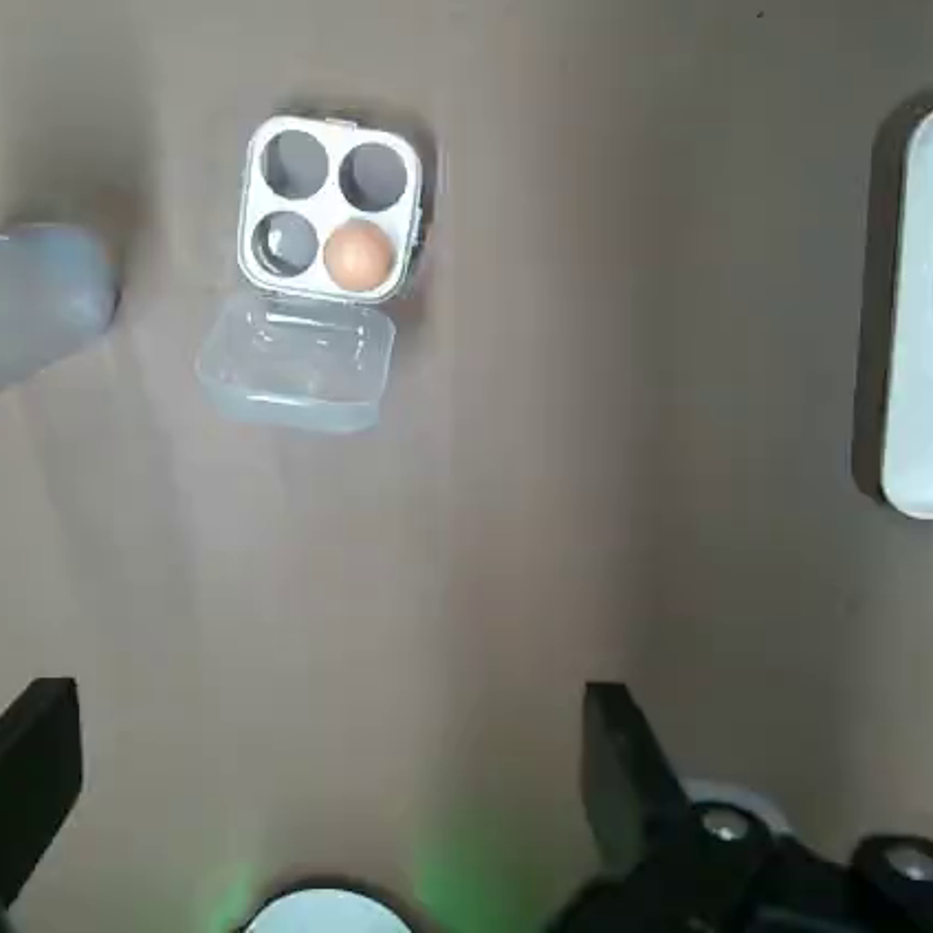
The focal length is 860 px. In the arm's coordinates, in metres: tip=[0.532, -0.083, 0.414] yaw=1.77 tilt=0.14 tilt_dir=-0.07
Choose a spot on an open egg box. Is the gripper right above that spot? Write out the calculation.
Open egg box: at (331, 207)
Where the gripper would land: (403, 330)
Error right in the image ≈ -0.042 m
Error up in the image ≈ 0.080 m
Image right, in the arm's axes = (cos(yaw), sin(yaw)) = (cos(1.77), sin(1.77)) = (-0.198, 0.980)
Image up, in the arm's axes = (-sin(yaw), cos(yaw)) = (-0.980, -0.198)
Move = error right · image right + error up · image up = -0.042 · (-0.198, 0.980) + 0.080 · (-0.980, -0.198) = (-0.070, -0.057) m
Target = tip + move = (0.532, -0.083) + (-0.070, -0.057) = (0.462, -0.140) m
Distance to move = √((-0.070)² + (-0.057)²) = 0.090 m
Lined up (within 0.02 m)? 0.090 ≥ 0.02, so no
